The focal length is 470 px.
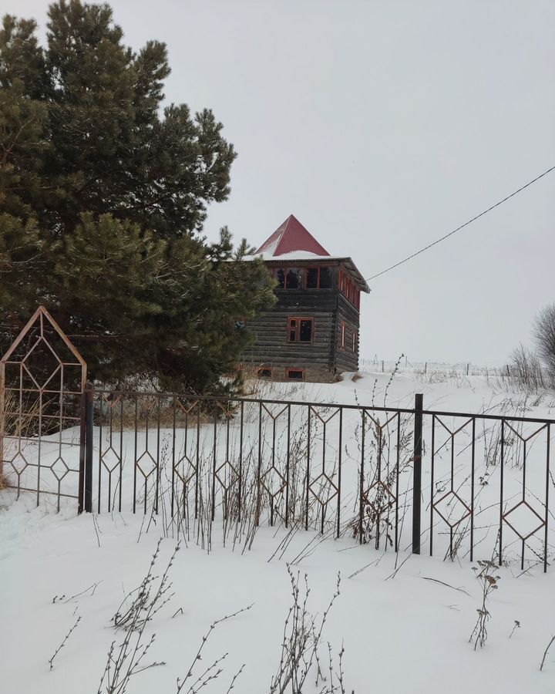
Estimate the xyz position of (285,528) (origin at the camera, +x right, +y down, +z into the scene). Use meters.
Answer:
(0.07, 1.57, 4.09)

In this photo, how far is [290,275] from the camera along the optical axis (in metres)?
20.0

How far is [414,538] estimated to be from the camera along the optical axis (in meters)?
3.68

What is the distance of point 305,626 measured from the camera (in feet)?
7.38

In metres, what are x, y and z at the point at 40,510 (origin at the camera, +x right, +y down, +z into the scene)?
(-2.28, 1.57, 4.54)

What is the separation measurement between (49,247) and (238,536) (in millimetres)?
5246

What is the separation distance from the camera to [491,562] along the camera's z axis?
2877mm

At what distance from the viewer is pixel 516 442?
8.16m

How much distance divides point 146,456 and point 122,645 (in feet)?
16.6

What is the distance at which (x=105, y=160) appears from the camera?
26.3 ft

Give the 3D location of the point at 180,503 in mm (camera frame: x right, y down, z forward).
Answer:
(-926, 1501, 4523)

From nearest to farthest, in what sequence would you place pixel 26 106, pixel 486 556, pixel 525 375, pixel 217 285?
pixel 486 556, pixel 26 106, pixel 217 285, pixel 525 375

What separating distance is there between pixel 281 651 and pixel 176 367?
6.92m

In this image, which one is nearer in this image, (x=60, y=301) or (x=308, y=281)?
(x=60, y=301)

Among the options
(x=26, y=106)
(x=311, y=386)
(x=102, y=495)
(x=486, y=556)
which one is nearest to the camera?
(x=486, y=556)

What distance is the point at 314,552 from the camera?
11.6 ft

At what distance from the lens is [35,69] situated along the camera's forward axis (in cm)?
787

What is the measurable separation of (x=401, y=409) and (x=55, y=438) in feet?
20.1

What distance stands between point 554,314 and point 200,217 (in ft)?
54.2

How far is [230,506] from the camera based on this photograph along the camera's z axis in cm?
419

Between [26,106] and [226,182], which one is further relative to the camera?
[226,182]

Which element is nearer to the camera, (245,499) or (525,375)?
(245,499)

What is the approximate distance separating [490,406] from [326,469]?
7195 millimetres
